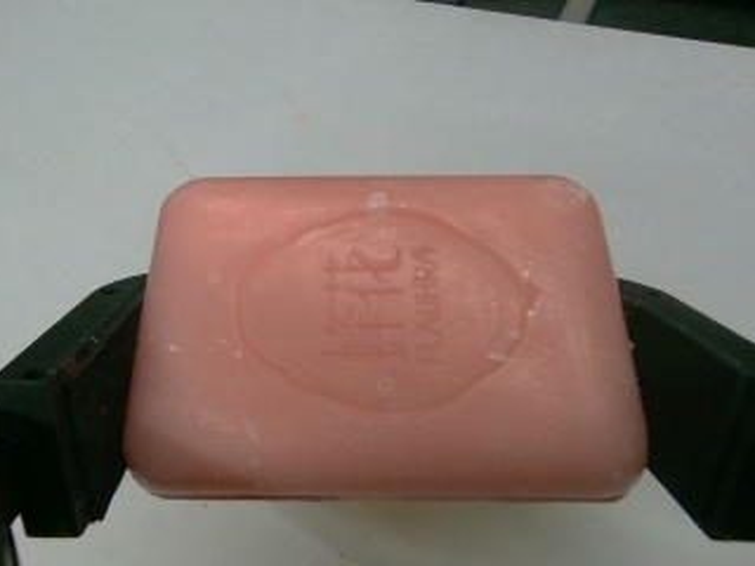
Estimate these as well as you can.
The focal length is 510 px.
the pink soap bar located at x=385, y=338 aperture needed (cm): 4.9
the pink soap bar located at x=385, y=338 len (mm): 74
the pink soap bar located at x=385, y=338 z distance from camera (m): 0.076
